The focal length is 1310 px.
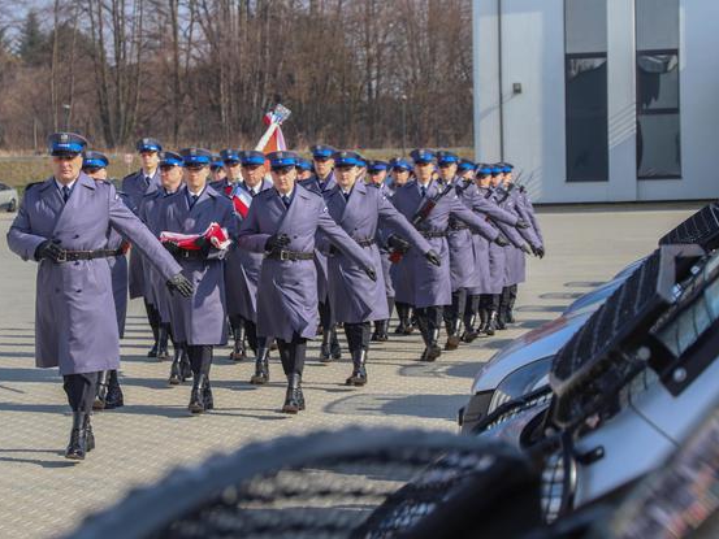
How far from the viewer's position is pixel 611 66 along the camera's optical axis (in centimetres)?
3912

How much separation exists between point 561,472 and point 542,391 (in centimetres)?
168

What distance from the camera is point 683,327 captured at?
2.19 meters

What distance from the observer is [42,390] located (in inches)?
415

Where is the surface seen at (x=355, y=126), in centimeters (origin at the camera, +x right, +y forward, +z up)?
(-22, 7451, 815)

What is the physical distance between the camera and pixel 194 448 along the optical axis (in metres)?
7.97

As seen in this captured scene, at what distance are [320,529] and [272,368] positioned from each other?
9.87m

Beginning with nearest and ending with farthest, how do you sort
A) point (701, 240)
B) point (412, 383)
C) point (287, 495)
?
1. point (287, 495)
2. point (701, 240)
3. point (412, 383)

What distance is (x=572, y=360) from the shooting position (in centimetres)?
250

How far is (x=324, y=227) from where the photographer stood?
970 centimetres

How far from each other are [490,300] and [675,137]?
27506 millimetres

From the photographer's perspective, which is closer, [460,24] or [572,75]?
[572,75]

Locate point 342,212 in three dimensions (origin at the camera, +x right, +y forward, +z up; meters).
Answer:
(-0.14, 11.10, 0.49)

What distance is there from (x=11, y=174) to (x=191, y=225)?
56818mm

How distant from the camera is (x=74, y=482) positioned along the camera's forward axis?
7102 millimetres

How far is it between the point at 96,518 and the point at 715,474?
79 centimetres

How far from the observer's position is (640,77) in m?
39.4

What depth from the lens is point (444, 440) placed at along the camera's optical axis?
1807 mm

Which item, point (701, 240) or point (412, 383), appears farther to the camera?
point (412, 383)

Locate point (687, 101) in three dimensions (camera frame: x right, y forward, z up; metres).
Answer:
(9.78, 39.22, 5.01)

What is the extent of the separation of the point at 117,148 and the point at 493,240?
210 ft

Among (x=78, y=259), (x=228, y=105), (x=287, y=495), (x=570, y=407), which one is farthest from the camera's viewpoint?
(x=228, y=105)

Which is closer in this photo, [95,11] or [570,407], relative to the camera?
[570,407]
